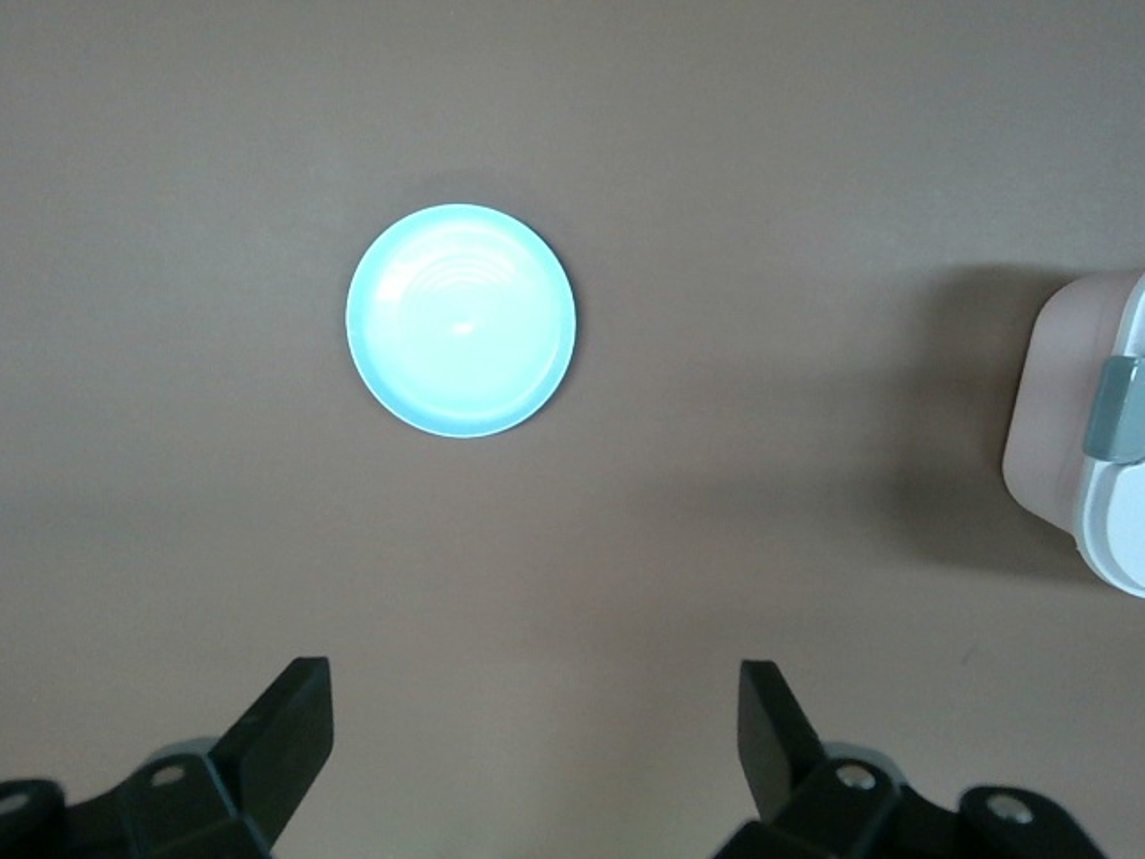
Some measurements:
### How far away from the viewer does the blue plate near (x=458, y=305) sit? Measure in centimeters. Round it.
56

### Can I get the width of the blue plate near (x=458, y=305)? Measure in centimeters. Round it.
18

